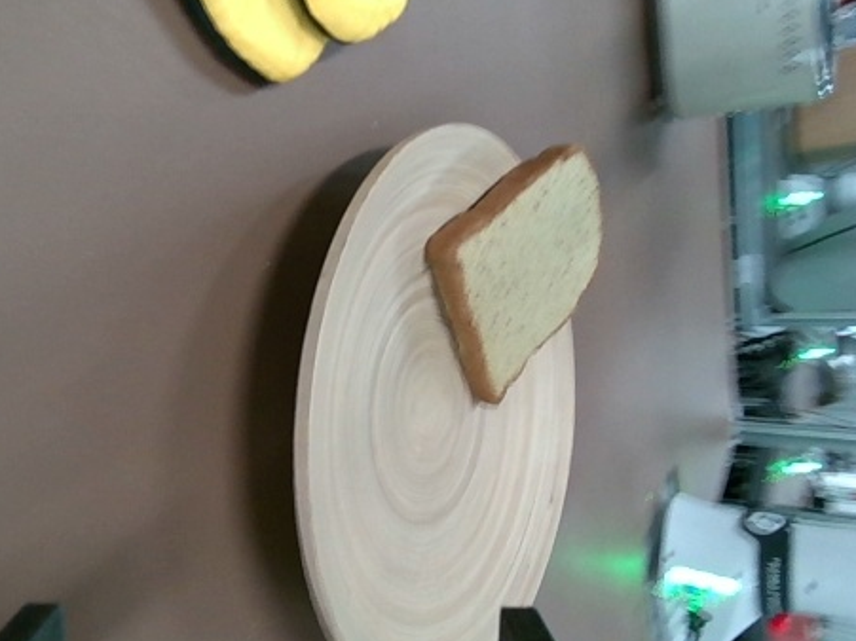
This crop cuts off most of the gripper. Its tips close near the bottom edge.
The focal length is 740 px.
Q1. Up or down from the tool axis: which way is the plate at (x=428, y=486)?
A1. down

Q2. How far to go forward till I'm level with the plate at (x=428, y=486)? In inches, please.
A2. 8.8 in

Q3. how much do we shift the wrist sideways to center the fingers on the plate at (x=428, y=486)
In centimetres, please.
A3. 6.2 cm right

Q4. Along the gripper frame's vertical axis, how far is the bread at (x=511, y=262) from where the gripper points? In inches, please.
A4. 3.3 in up

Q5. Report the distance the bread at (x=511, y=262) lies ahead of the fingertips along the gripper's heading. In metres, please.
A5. 0.252 m

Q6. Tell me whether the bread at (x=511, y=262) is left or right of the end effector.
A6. right

